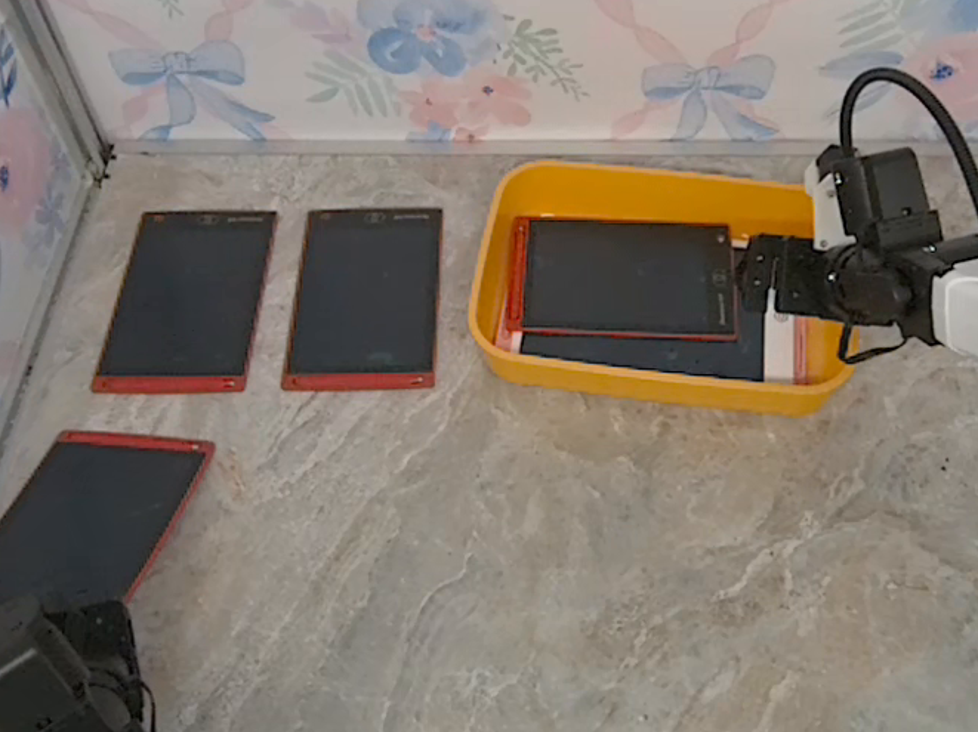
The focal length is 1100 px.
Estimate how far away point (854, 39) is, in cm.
115.8
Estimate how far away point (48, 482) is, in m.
0.963
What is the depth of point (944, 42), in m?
1.163
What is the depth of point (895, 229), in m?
0.807
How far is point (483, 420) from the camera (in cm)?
101.9
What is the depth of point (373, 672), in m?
0.874
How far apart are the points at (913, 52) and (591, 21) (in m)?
0.346
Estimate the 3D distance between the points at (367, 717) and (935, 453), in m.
0.542
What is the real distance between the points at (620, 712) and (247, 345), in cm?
48.6
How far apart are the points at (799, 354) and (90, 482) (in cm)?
65.2
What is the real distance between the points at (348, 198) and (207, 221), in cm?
14.7
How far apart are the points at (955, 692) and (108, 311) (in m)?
0.837
